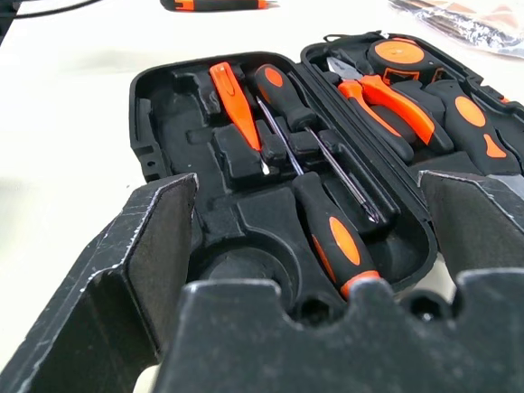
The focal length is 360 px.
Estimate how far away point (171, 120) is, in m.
0.28
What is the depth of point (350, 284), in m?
0.17
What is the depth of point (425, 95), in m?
0.29
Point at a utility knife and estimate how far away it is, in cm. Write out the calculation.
Position in the image: (215, 0)
Endpoints: (160, 1), (274, 1)
Span in pixels = 274 − 160 = 114 px
Real span ≈ 15.2 cm
Distance = focal length × real span / span in pixels = 360 × 15.2 / 114 = 48.0 cm
